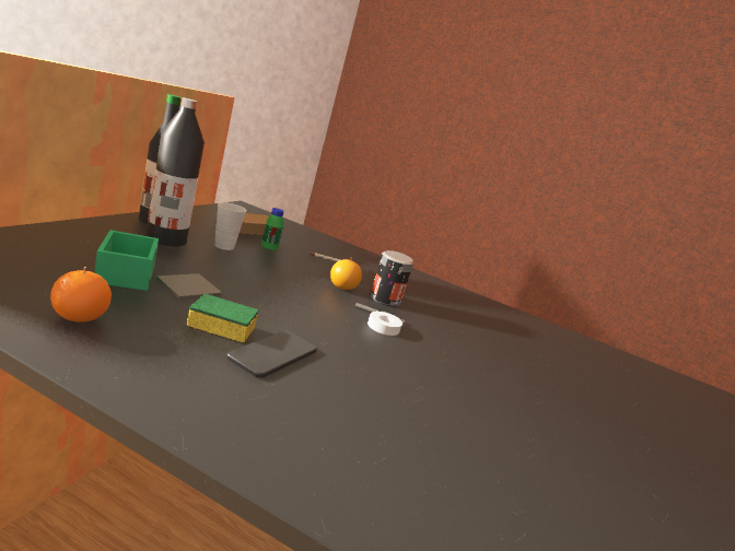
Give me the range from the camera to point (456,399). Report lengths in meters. 0.842 m.
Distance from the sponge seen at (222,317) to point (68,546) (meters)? 1.090 m.
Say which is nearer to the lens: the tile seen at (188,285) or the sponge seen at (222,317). The sponge.
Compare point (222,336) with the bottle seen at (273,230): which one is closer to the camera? Point (222,336).
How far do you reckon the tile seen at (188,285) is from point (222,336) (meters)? 0.182 m.
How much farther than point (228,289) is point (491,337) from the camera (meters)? 0.166 m.
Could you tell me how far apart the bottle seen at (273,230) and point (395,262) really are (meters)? 0.345 m.
